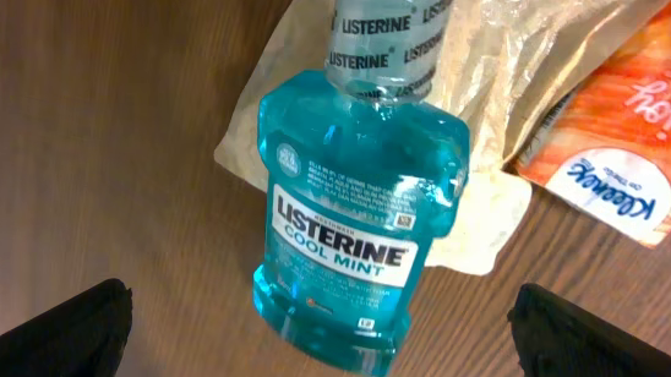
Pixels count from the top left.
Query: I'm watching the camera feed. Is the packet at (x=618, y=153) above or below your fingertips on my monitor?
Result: The packet at (x=618, y=153) appears above the fingertips in the camera image.
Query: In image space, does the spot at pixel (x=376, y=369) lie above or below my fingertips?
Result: In the photo, the spot at pixel (x=376, y=369) is below the fingertips.
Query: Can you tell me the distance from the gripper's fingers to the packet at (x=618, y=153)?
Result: Looks like 4.6 in.
